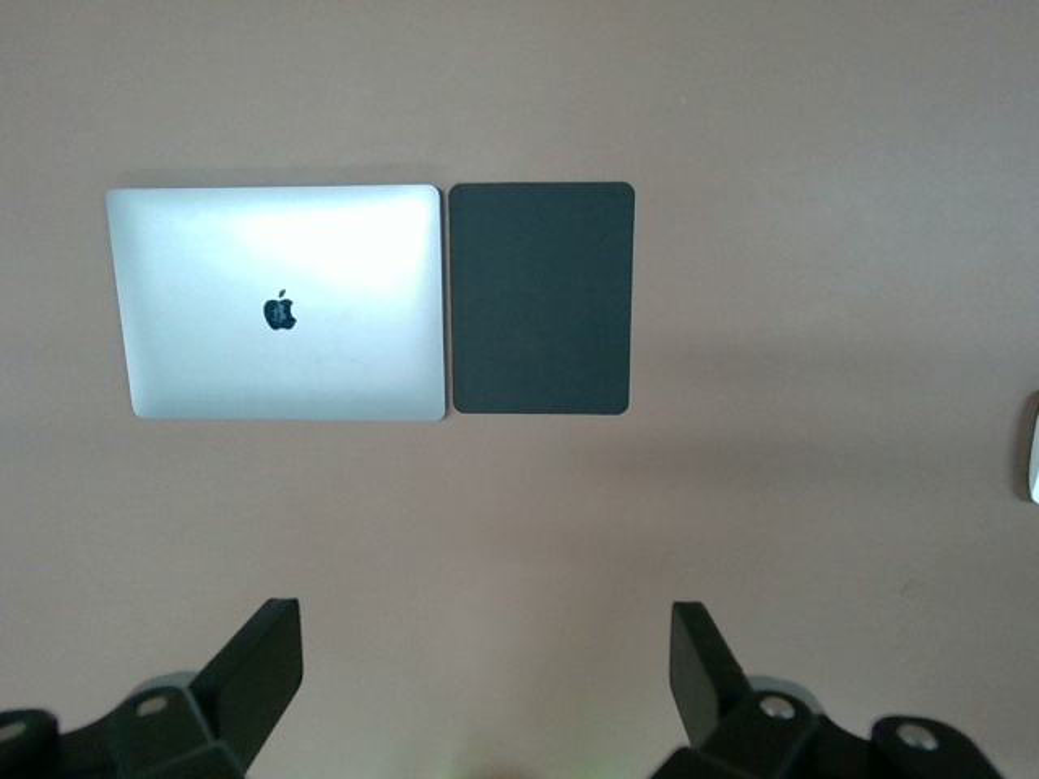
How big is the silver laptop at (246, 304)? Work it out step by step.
Physical size ≈ 30.5 cm
Endpoints: (120, 306), (442, 302)
Apparent size = √((442 - 120)² + (306 - 302)²) = 322 px
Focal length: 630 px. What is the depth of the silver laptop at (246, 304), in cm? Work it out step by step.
Distance from the camera = focal length × physical size / apparent size = 630 × 30.5 / 322 = 59.7 cm
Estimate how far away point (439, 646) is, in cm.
64.6
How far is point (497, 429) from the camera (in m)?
0.597
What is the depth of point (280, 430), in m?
0.606
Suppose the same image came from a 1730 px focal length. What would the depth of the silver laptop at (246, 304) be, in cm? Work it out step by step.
Distance from the camera = focal length × physical size / apparent size = 1730 × 30.5 / 322 = 163.9 cm
